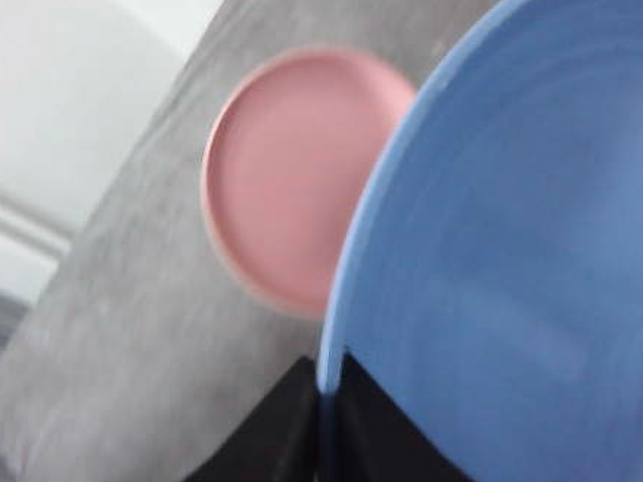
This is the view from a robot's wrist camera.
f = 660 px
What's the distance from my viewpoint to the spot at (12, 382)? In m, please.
approximately 0.832 m
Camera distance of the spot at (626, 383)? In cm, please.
approximately 17.7 cm
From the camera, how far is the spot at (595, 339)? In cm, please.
approximately 17.5 cm
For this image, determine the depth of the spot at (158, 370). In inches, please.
approximately 26.7 in
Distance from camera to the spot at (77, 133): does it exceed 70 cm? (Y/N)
Y
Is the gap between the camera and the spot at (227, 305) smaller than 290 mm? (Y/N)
N
